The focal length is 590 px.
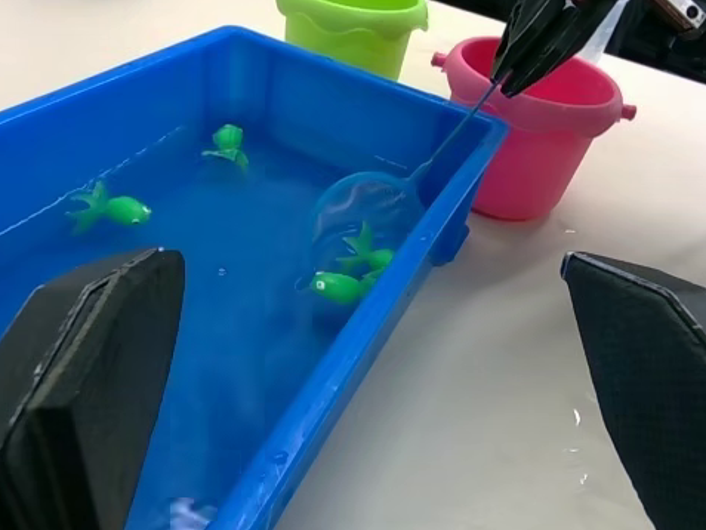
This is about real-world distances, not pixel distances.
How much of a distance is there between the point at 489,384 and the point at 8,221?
0.735ft

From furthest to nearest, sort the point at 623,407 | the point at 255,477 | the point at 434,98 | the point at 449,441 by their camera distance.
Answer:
the point at 434,98 > the point at 449,441 > the point at 255,477 > the point at 623,407

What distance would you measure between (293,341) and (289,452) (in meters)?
0.106

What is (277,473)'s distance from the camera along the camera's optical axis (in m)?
0.134

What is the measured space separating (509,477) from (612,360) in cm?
15.6

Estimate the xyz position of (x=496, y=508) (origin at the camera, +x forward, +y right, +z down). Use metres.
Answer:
(0.214, 0.052, 0.088)

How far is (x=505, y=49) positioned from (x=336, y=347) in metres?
0.207

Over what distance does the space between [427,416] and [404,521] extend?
4.5 centimetres

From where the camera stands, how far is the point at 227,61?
34.5 cm

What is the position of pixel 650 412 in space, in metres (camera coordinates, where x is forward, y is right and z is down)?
(0.075, 0.038, 0.019)

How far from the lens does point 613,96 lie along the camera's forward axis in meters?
0.268

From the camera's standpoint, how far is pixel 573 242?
0.352m

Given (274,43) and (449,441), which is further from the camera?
(274,43)

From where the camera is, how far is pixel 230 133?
0.349 meters

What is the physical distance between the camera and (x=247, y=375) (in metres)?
0.228

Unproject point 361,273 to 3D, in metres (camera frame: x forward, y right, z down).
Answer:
(0.278, 0.004, 0.004)

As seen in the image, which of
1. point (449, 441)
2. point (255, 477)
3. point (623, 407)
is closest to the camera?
point (623, 407)

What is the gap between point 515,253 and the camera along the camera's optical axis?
1.103ft

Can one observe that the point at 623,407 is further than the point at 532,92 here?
No

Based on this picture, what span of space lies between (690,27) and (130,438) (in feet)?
0.998

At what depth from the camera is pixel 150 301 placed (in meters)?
0.082

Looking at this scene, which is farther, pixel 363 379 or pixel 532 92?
pixel 532 92

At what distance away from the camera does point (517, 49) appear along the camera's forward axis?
0.294 meters
